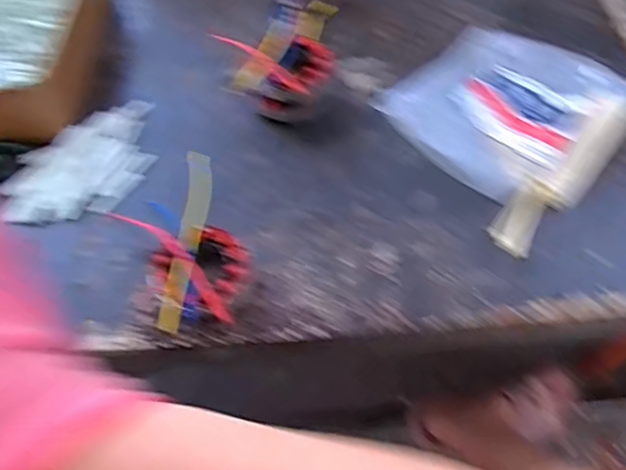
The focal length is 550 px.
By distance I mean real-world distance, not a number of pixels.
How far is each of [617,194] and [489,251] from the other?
0.140 meters

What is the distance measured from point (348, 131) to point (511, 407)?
1.466 feet

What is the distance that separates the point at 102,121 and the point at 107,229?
0.489 ft

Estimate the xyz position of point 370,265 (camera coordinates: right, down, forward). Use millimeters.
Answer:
(56, 30, 531)

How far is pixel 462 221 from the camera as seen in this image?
547 millimetres

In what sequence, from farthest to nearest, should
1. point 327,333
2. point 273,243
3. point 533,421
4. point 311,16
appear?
point 533,421 > point 311,16 > point 273,243 > point 327,333

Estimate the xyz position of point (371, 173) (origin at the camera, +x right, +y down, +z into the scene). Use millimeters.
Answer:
(63, -66, 590)

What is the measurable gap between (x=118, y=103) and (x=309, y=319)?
0.369 m

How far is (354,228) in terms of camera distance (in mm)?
557

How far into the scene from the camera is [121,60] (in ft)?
2.328

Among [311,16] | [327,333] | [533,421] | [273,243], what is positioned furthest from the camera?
[533,421]

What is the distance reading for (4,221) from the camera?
0.569 meters

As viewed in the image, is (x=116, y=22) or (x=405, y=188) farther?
(x=116, y=22)

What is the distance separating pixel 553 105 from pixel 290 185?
0.987ft

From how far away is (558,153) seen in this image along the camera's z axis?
56.6 centimetres

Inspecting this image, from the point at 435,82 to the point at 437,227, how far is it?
15.9cm

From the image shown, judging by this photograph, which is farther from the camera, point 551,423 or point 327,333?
point 551,423

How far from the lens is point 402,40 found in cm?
77.7

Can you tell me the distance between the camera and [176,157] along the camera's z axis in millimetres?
615

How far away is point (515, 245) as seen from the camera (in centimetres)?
52.7

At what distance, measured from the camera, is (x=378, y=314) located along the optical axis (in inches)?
19.81

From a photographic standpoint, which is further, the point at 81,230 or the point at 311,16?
the point at 311,16

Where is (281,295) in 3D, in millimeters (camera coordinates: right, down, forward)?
(-29, 56, 513)
